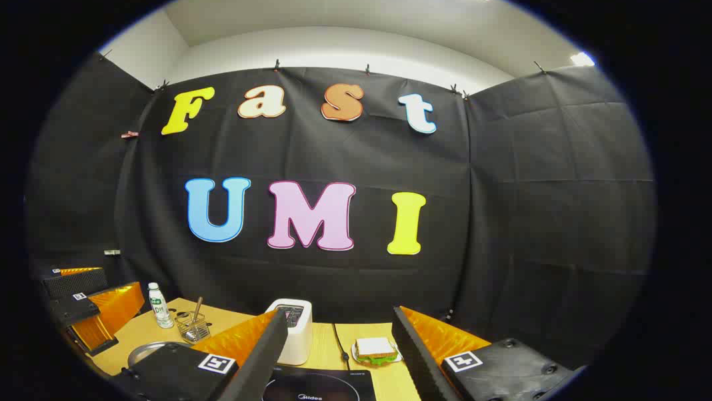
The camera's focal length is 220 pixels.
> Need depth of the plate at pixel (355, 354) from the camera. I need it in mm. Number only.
490
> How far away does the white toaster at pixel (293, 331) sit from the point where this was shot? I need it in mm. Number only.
422
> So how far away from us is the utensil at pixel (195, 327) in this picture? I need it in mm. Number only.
417
